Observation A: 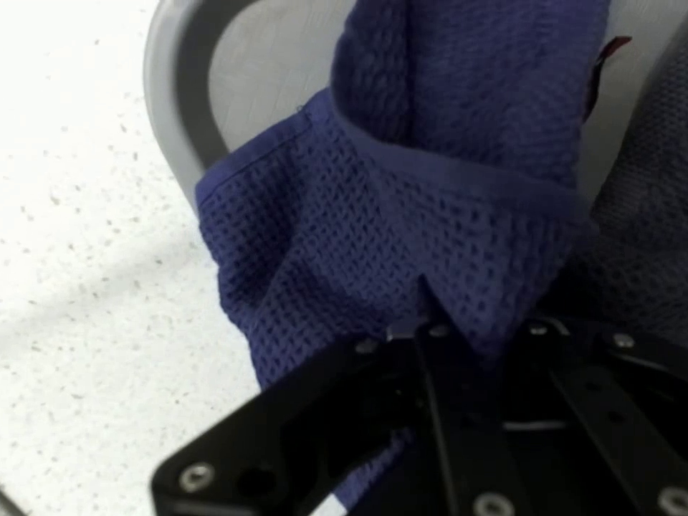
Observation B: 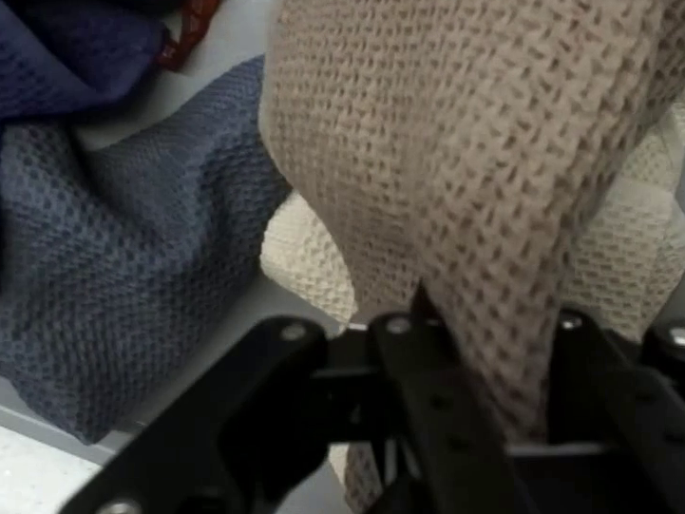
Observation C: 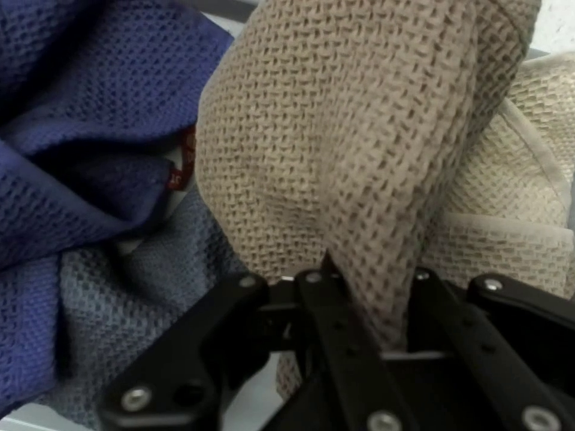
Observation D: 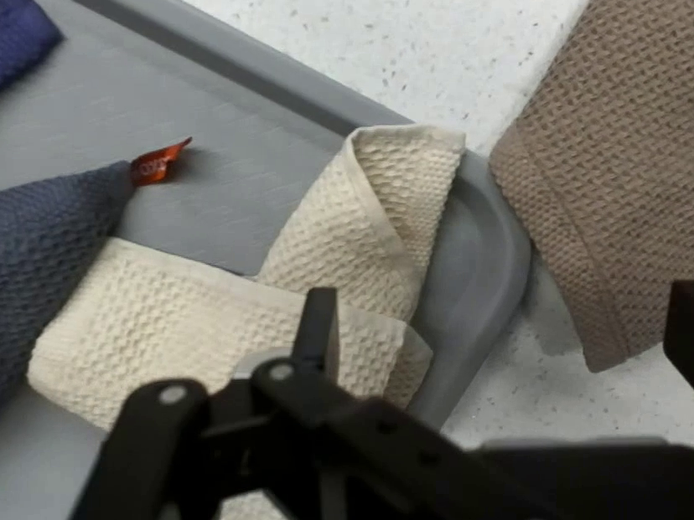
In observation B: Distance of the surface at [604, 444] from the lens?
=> 9.9 centimeters.
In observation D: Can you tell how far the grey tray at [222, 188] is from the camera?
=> I'd estimate 26.8 centimeters.
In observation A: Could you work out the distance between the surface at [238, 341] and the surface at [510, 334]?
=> ~15.1 centimeters
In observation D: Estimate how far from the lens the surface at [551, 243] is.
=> The depth is 24.8 centimeters.
